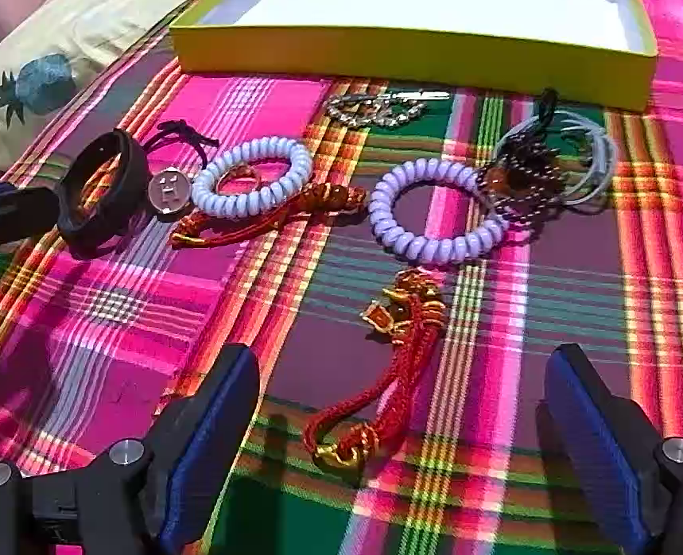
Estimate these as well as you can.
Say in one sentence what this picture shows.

Several bracelets and other small accessories lie on a colourful checked cloth in front of a robot gripper.

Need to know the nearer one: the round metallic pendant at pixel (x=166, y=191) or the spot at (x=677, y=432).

the spot at (x=677, y=432)

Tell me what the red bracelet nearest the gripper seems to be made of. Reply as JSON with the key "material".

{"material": "braided cord with gold-coloured metal pieces"}

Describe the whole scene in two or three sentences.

A bright plaid cloth in pink, green, yellow and orange is spread out with bracelets, coiled bands and a black wristband on it. A yellow-green box or lid with a white inside sits at the back, and part of a pale fabric with a pineapple print shows at the top left. Two dark gripper fingers with blue pads reach in from the bottom.

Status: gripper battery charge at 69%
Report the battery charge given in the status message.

The gripper battery charge is 69%.

